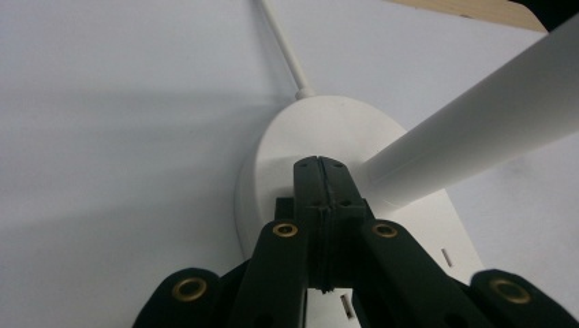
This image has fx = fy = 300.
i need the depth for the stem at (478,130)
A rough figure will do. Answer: 8 centimeters
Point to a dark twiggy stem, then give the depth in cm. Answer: I'd need a view that shows the dark twiggy stem, and this one doesn't.
